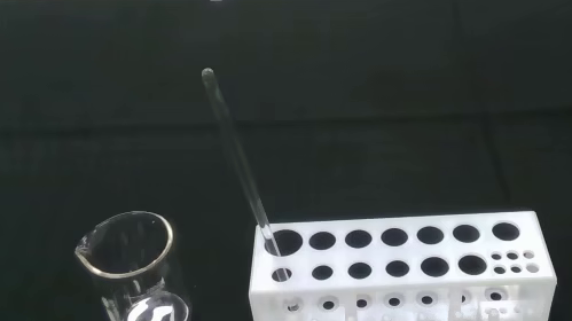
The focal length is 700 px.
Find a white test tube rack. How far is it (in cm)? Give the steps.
Position in the image: (398, 310)
Edge pixels: (251, 311), (553, 294)
Apparent size = √((553 − 251)² + (311 − 294)²) = 302 px
Real size ≈ 22.8 cm
Depth = focal length × real size / apparent size = 700 × 22.8 / 302 = 52.8 cm
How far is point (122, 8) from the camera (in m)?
1.008
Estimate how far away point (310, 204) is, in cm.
70.5
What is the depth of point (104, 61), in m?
0.906
